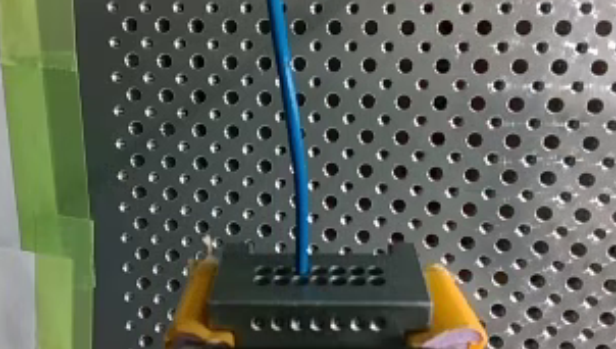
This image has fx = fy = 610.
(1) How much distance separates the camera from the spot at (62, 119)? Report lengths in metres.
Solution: approximately 0.382m
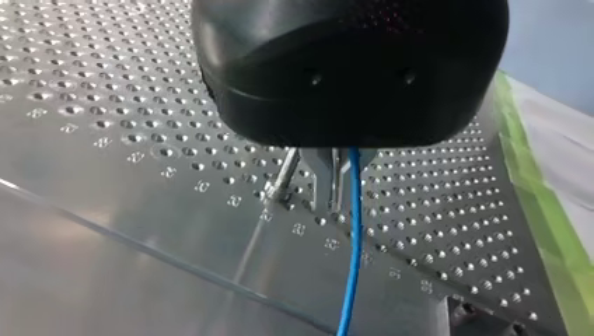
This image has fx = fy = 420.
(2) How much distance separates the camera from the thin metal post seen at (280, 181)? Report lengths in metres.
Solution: approximately 0.252m
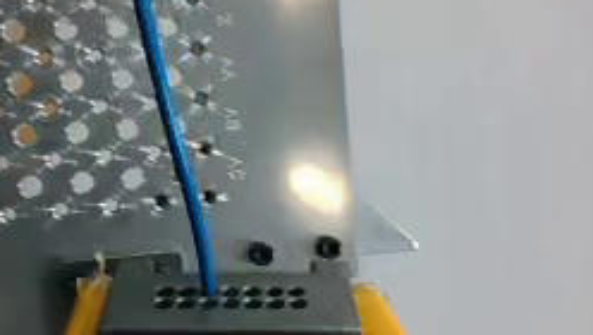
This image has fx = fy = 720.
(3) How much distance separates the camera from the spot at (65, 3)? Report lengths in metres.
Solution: approximately 0.276m
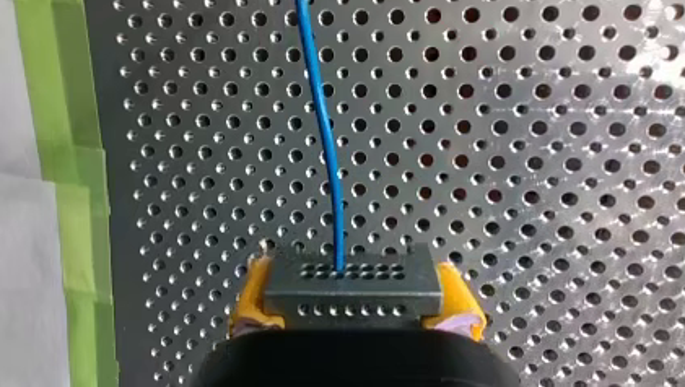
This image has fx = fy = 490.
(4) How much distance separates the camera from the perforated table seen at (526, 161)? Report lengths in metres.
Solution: approximately 0.279m
